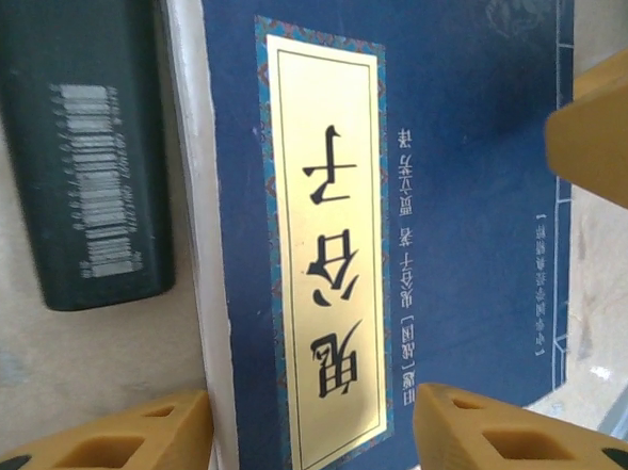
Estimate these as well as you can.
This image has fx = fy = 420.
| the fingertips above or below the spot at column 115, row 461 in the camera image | above |
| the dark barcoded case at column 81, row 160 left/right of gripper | left |
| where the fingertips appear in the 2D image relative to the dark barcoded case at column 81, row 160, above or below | below |
